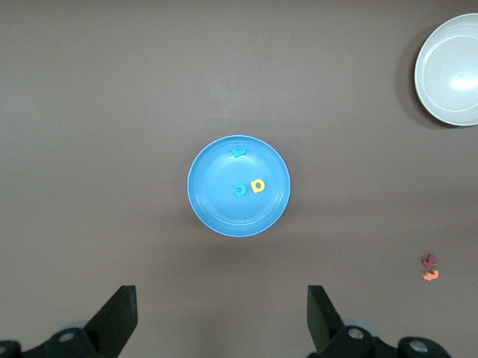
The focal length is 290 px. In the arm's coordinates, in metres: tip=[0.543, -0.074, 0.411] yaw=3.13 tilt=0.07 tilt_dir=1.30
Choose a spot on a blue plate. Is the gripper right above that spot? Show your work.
Blue plate: pixel (237, 178)
Spot straight below the gripper: (240, 180)
Offset right in the image ≈ -0.004 m
Offset up in the image ≈ 0.004 m
Image right, in the arm's axes = (cos(yaw), sin(yaw)) = (cos(3.13), sin(3.13)) = (-1.000, 0.012)
Image up, in the arm's axes = (-sin(yaw), cos(yaw)) = (-0.012, -1.000)
Move = offset right · image right + offset up · image up = -0.004 · (-1.000, 0.012) + 0.004 · (-0.012, -1.000) = (0.004, -0.004) m
New position = tip + move = (0.543, -0.074) + (0.004, -0.004) = (0.547, -0.078) m
Distance to move = √(0.004² + (-0.004)²) = 0.006 m
Lined up (within 0.02 m)? 0.006 < 0.02, so yes
